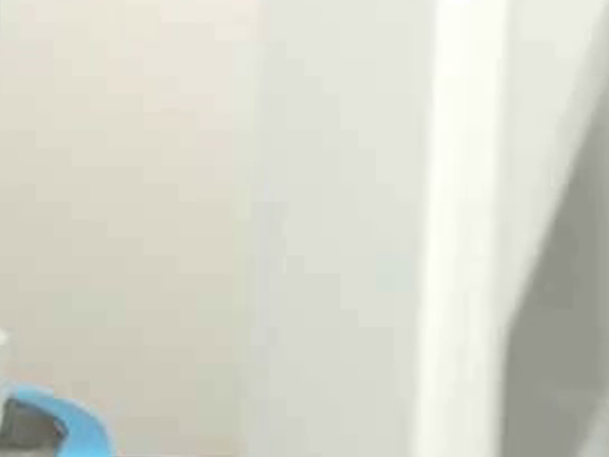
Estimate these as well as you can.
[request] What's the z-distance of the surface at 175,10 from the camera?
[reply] That's 102.4 centimeters.
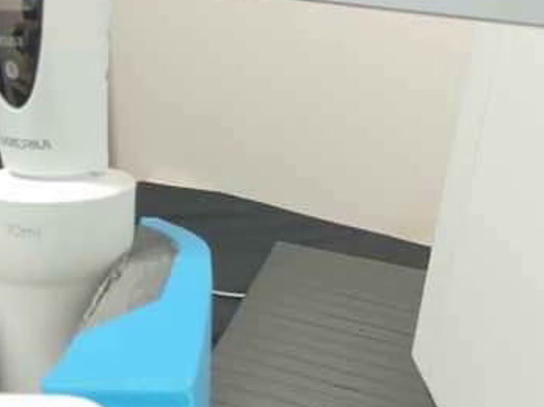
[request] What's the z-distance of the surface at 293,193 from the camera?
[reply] That's 103.4 centimeters.
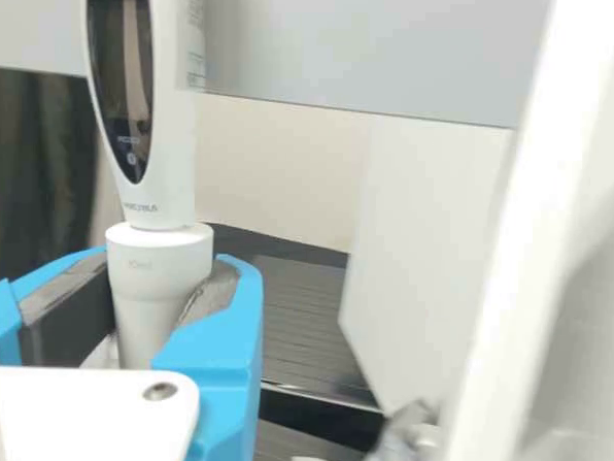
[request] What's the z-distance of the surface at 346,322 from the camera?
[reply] That's 50.1 centimeters.
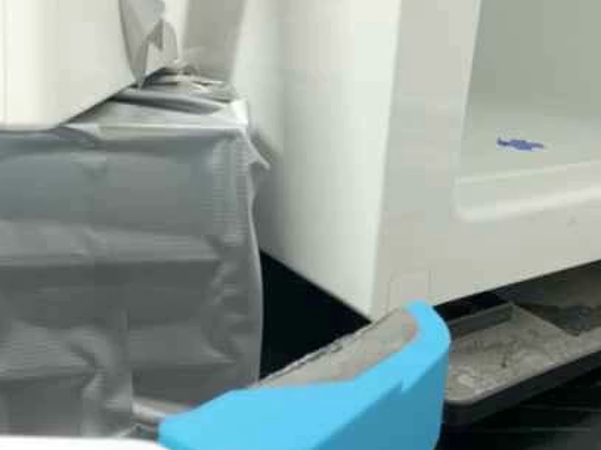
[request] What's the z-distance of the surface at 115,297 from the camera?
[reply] That's 19.8 centimeters.
